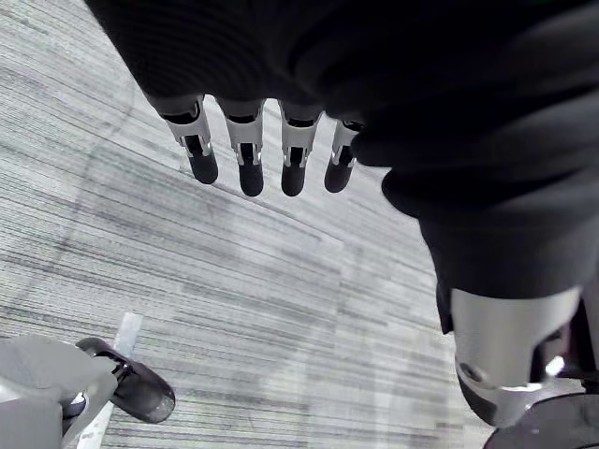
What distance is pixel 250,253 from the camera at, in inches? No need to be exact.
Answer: 24 in
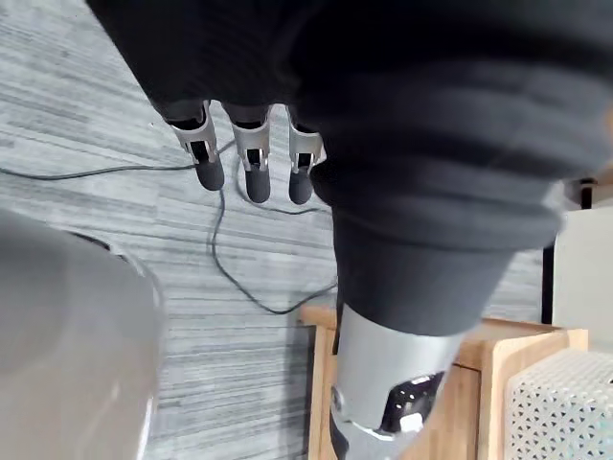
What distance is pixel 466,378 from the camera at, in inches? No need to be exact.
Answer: 15 in
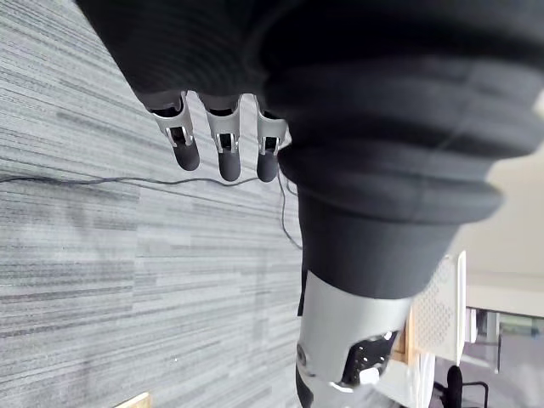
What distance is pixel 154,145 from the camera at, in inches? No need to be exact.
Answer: 25 in
